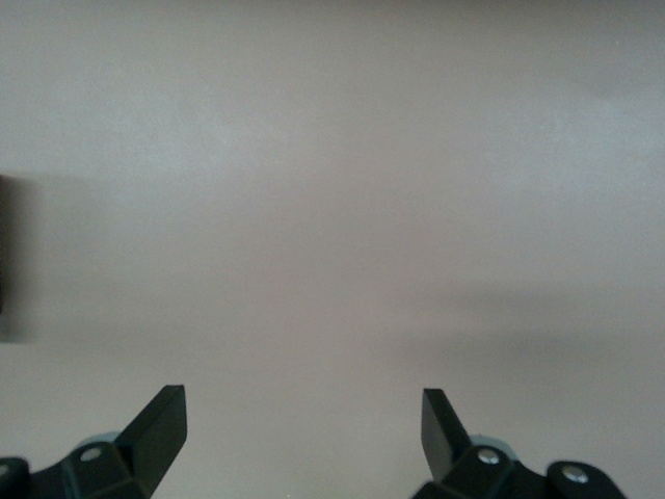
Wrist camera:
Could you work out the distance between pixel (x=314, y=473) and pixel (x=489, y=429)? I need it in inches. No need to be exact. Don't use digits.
eleven inches
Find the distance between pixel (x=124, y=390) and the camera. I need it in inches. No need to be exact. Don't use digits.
twenty-four inches
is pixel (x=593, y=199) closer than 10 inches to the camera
no
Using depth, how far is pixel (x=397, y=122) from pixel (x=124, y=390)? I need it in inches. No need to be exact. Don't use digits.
twenty-three inches
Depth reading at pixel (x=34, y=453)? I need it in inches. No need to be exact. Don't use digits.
twenty-five inches
